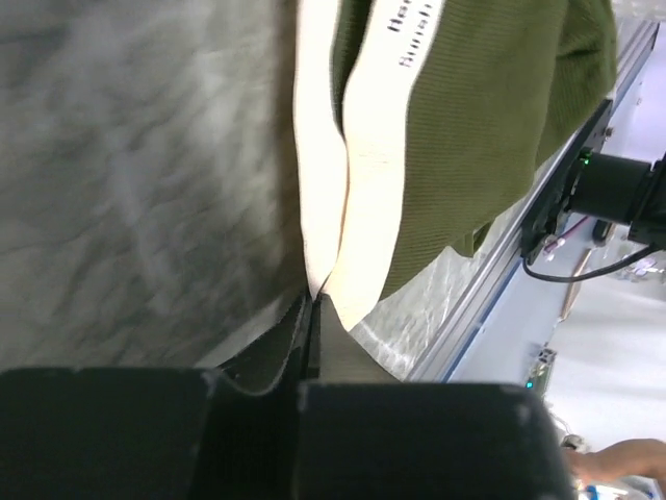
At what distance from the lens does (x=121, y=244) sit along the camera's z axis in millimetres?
105

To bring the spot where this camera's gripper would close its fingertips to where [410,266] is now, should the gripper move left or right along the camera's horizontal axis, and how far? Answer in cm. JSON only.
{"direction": "right", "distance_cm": 4.2}

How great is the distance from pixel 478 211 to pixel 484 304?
18.8cm

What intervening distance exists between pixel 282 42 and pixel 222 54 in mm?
21

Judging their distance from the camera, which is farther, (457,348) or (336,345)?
(457,348)

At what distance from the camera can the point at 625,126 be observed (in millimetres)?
583

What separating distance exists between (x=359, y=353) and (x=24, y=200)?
0.260 feet

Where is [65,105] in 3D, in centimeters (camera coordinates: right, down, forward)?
(-5.6, -3.1, 8.5)

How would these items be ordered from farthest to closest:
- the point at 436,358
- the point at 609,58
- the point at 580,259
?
1. the point at 580,259
2. the point at 436,358
3. the point at 609,58

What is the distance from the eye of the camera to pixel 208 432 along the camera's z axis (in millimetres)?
36

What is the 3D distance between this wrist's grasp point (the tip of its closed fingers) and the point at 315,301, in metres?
0.018

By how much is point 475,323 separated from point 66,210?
345 millimetres

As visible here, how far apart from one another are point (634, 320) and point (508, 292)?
0.671 meters

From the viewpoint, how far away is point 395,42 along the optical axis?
5.50 inches

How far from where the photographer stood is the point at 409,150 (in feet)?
0.546

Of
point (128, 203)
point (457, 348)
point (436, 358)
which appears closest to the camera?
point (128, 203)

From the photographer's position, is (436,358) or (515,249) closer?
(436,358)

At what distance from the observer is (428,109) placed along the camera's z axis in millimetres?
167

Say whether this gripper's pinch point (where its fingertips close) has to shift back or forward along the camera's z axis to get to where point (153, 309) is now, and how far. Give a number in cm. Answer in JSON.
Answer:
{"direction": "back", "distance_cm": 3.1}

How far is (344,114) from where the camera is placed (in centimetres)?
13.8

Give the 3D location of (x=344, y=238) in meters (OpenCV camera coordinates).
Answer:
(0.005, -0.005, 0.150)

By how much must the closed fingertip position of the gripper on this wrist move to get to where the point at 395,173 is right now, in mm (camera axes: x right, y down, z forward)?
(30, -48, 5)

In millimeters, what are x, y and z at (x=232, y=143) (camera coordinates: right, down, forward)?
(-29, -32, 119)

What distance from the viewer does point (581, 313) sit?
0.899 metres

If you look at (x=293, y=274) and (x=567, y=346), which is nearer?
(x=293, y=274)

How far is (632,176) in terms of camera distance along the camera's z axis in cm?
37.0

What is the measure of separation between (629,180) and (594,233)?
356 mm
